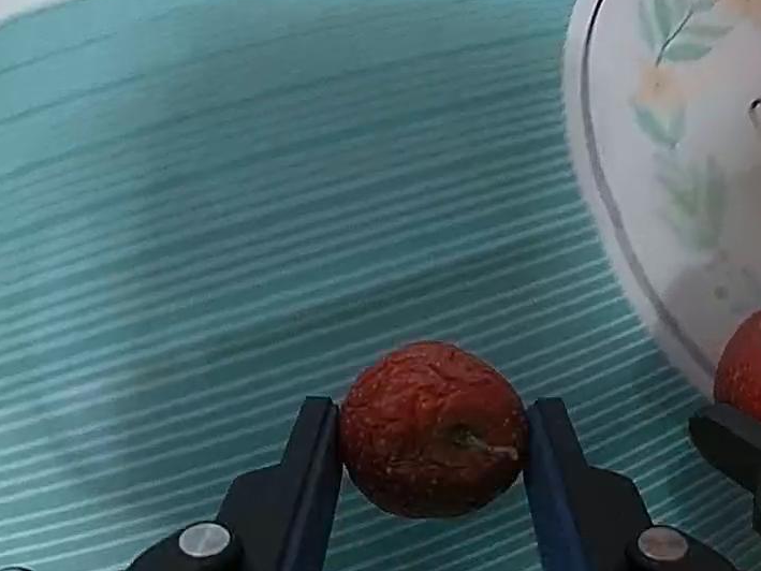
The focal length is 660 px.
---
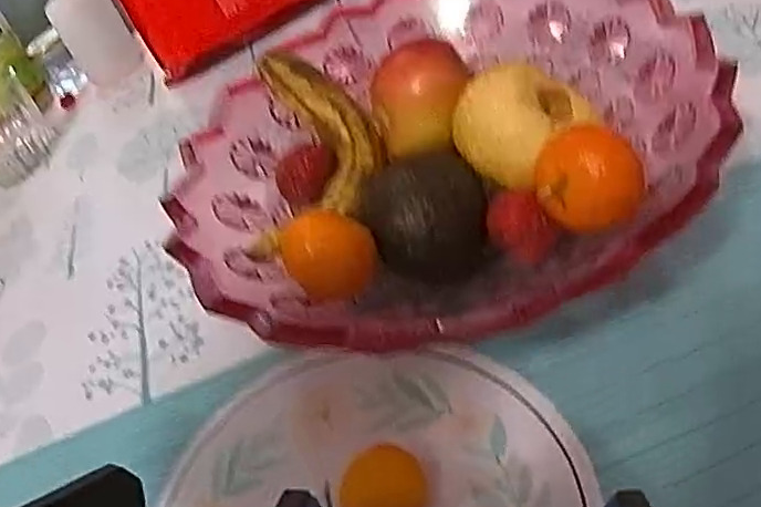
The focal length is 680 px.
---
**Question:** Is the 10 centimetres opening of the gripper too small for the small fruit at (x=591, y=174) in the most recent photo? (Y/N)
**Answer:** N

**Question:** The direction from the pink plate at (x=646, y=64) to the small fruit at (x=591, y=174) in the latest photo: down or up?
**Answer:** Down

